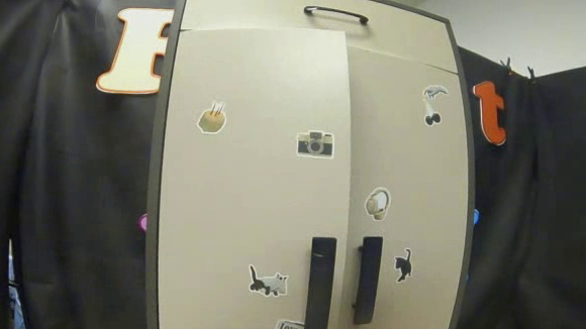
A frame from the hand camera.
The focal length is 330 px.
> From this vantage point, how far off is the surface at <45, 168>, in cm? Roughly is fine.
64 cm
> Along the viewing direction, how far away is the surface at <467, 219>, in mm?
484 mm
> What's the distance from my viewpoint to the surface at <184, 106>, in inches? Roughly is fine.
17 in
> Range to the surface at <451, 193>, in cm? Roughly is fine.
49 cm
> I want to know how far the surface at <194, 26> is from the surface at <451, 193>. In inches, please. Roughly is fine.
20 in
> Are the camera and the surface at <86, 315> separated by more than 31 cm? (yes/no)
Yes
